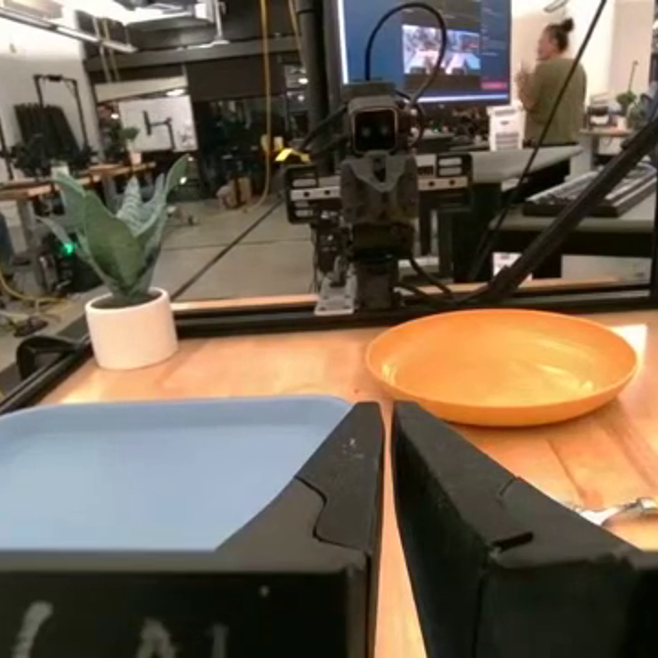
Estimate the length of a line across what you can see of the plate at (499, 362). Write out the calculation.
True size ≈ 24.1 cm
Edges: (368, 368), (636, 368)
Size in pixels = 636 − 368 = 268 px
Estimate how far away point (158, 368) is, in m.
0.689
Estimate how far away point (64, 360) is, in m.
0.689
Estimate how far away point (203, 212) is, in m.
6.098
